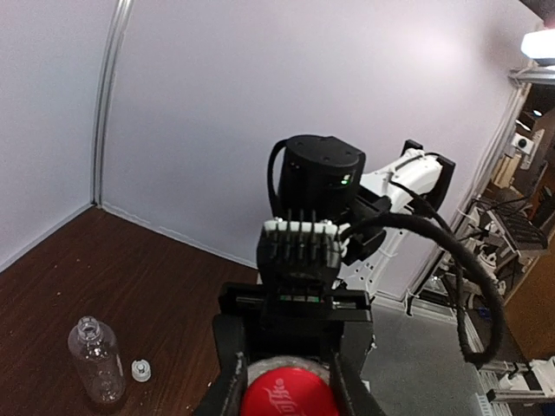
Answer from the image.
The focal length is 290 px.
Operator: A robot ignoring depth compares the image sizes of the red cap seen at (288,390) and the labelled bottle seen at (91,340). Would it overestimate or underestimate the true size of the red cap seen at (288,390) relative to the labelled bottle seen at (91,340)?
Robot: Overestimate.
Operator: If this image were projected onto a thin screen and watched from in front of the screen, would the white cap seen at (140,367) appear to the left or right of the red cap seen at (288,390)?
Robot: Left.
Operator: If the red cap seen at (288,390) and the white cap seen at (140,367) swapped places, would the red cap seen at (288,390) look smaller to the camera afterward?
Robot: Yes.
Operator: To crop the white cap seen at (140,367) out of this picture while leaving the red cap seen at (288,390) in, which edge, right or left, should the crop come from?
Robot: Left.
